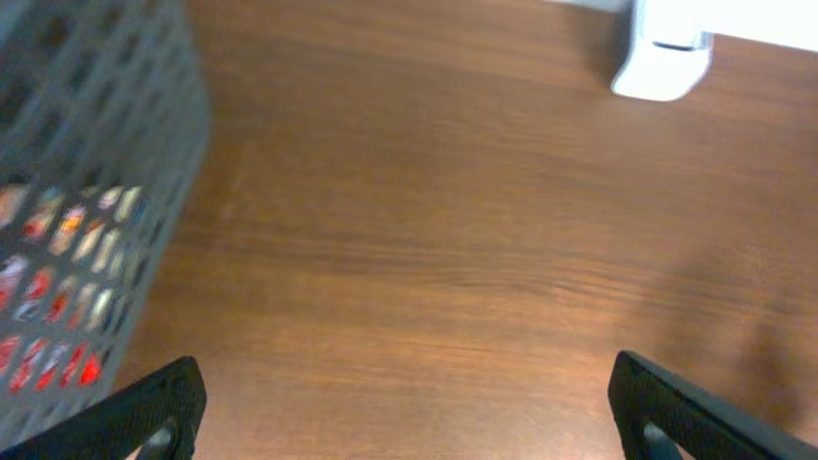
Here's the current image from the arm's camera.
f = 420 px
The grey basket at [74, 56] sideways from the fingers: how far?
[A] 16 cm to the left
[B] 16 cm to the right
[A] 16 cm to the left

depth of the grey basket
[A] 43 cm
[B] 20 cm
[B] 20 cm

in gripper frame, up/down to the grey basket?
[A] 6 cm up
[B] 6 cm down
[A] 6 cm up

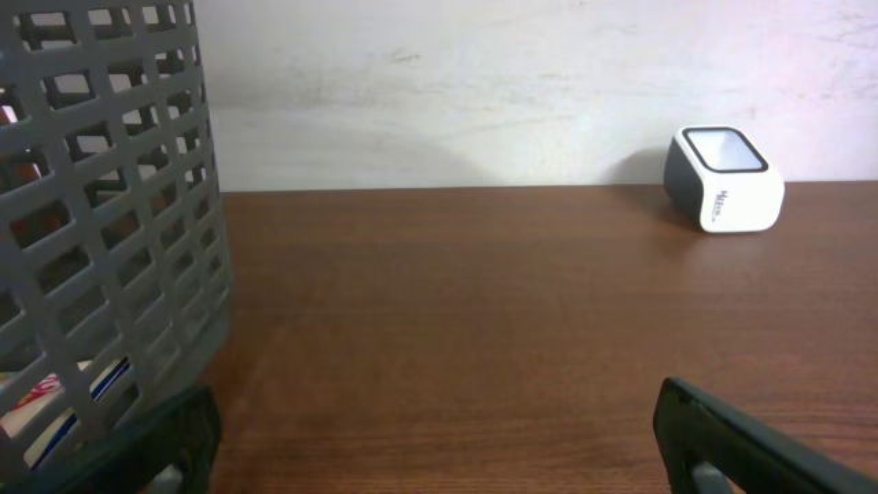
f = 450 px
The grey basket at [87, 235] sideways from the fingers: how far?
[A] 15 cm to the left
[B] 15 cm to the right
[A] 15 cm to the left

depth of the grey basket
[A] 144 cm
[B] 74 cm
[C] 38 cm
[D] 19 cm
[D] 19 cm

